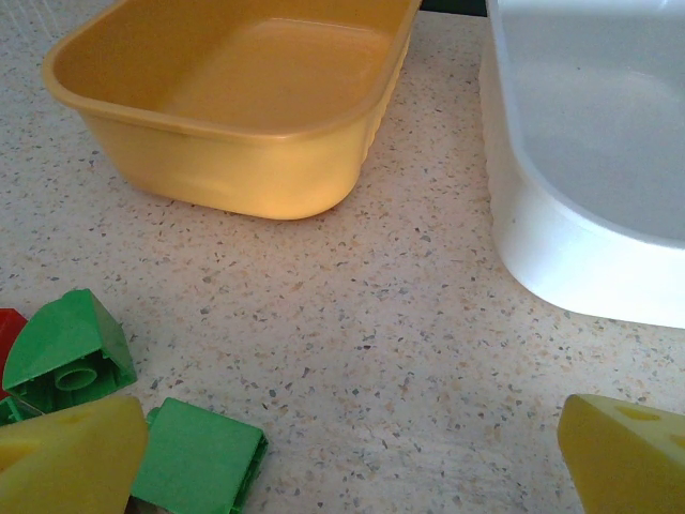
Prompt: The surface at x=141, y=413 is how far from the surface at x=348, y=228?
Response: 144 mm

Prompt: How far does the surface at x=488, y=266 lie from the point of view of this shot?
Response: 206 mm

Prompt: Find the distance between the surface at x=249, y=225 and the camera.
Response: 220 mm

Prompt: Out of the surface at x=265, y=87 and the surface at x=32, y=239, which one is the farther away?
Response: The surface at x=265, y=87

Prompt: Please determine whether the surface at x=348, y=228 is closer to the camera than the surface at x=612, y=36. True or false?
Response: True

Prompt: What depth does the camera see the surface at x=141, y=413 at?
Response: 93 mm

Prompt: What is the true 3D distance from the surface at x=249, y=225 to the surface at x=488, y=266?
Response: 123 mm

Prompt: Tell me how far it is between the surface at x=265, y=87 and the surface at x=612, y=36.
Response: 255 mm

